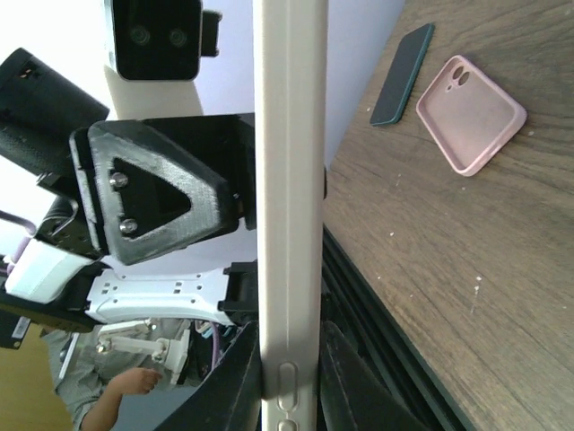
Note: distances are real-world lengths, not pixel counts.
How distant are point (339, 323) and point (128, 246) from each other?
35.2 cm

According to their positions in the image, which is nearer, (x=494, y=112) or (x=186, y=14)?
(x=186, y=14)

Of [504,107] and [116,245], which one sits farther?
[504,107]

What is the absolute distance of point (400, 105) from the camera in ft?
1.58

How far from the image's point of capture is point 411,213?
1.327 ft

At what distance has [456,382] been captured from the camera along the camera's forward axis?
0.28m

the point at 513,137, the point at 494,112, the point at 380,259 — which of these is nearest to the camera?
the point at 513,137

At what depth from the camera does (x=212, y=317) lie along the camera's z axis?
0.43 m

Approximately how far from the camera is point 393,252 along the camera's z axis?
41.4 centimetres

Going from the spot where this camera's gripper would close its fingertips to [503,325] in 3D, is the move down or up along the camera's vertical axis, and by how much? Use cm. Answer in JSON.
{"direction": "down", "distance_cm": 4.9}

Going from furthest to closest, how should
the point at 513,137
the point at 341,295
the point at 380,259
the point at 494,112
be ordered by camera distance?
the point at 341,295 > the point at 380,259 > the point at 494,112 > the point at 513,137

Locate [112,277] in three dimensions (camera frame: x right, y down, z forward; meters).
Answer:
(-0.232, 0.084, 0.468)

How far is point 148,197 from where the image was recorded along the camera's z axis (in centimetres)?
15.6

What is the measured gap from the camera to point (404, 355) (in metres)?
0.35

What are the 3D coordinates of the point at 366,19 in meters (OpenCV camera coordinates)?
(0.151, -0.366, 0.647)

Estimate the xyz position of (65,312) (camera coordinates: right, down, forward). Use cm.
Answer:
(-28.3, 12.4, 44.5)

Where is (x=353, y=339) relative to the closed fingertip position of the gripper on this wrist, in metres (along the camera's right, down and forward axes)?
(0.081, 0.115, 0.323)

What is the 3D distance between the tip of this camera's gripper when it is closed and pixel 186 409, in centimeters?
4.5

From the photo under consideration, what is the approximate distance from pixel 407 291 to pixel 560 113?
0.681 feet

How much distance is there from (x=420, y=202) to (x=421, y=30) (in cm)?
27.2

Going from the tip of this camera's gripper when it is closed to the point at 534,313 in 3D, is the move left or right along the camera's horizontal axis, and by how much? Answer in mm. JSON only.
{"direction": "right", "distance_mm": 174}

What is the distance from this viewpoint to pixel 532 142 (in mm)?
287

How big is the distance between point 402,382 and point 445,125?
27.8cm

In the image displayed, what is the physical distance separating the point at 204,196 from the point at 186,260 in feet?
2.24

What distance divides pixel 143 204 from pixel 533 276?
0.27 meters

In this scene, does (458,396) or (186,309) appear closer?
(458,396)

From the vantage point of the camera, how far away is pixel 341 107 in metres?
0.70
